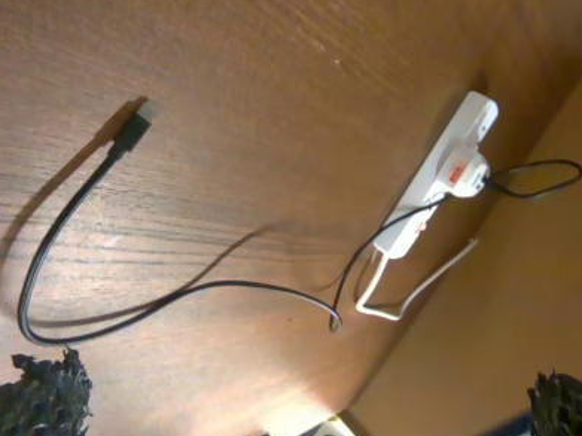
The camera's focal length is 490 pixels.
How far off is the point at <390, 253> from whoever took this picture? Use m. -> 0.559 m
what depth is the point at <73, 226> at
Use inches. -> 10.3 in
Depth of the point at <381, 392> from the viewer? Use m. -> 0.955 m
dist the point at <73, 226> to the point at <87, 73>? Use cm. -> 8.4 cm
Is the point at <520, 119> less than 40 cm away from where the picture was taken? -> no
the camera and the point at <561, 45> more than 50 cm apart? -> yes
